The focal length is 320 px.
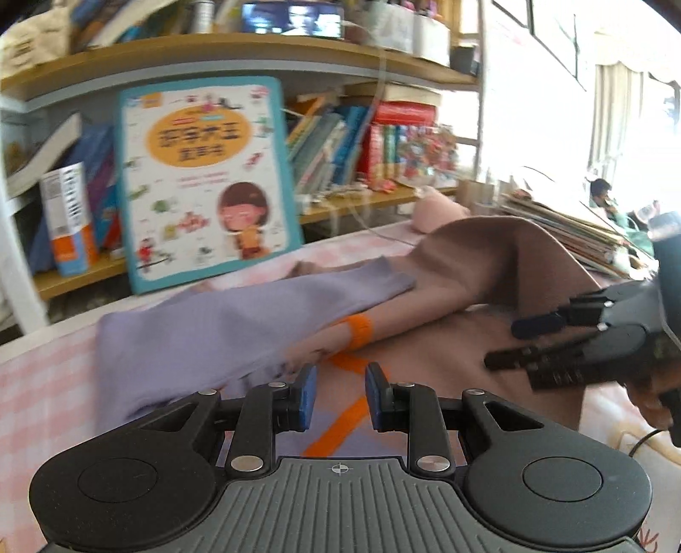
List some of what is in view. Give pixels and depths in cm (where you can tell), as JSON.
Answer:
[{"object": "pink checked table", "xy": [43, 383]}, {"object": "orange cuff", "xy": [360, 332], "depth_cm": 23.6}]

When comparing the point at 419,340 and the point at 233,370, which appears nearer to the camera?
the point at 233,370

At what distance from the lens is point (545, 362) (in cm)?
16.5

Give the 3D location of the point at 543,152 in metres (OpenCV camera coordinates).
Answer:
(1.240, -0.866, 1.522)

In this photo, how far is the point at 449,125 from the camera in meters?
0.684

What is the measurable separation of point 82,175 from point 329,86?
1.764 feet

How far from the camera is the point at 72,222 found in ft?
0.933

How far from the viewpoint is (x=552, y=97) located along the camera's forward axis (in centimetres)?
140.6

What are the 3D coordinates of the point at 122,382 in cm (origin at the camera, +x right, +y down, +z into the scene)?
(-17.5, 7.2, 20.3)

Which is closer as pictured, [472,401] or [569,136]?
[472,401]

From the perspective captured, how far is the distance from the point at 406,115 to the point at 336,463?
723mm

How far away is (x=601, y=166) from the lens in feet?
7.563

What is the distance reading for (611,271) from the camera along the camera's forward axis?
400mm

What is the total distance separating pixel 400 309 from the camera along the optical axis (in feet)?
0.859

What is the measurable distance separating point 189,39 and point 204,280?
32.2 cm

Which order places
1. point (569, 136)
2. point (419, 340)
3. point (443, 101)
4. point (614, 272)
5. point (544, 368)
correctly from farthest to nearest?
point (569, 136) → point (443, 101) → point (614, 272) → point (419, 340) → point (544, 368)

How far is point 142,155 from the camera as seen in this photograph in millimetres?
322

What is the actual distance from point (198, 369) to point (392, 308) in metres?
0.164
